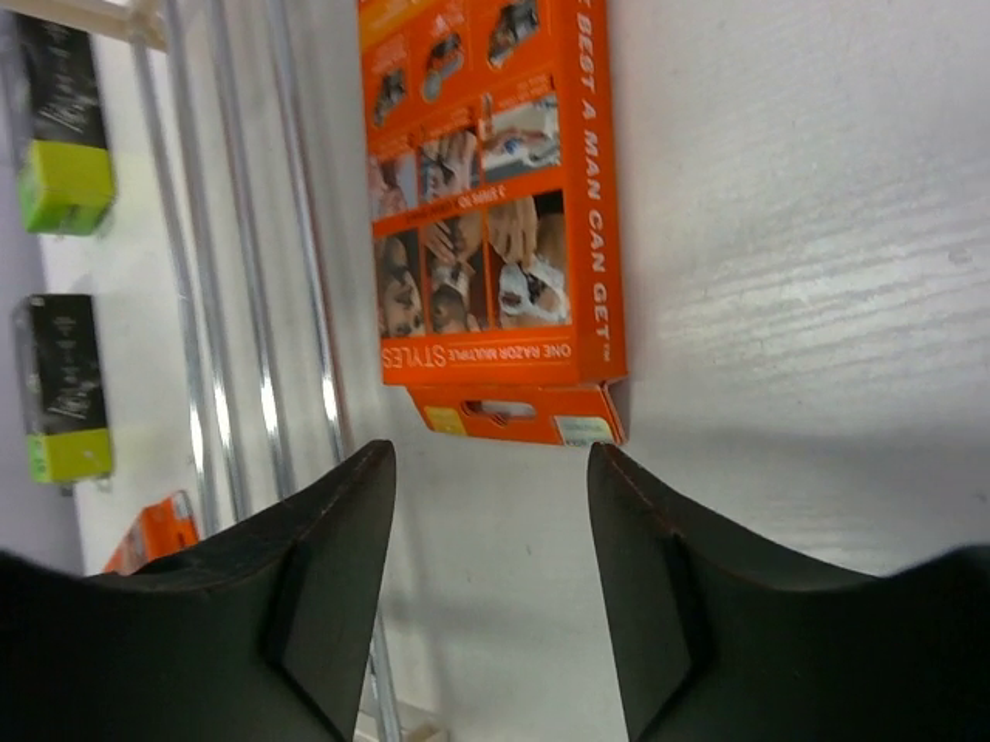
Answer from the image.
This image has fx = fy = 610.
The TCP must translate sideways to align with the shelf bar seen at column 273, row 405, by 12.3 cm left.
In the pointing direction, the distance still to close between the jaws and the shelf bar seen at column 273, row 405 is 12.7 cm.
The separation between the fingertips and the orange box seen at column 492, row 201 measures 8.3 cm.
